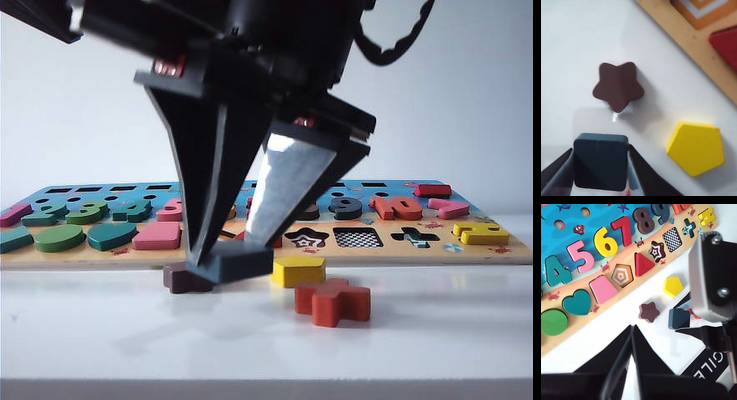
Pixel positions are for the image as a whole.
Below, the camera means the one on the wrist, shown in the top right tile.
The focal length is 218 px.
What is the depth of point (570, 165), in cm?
10.6
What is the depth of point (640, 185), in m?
0.07
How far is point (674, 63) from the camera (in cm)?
14.0
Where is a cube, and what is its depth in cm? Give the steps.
Location: (601, 161)
Opposite edges: (600, 189), (600, 134)
Size in pixels = 189 - 134 = 55 px
True size: about 2.9 cm
Depth = focal length * true size / size in pixels = 218 * 2.9 / 55 = 11.5 cm
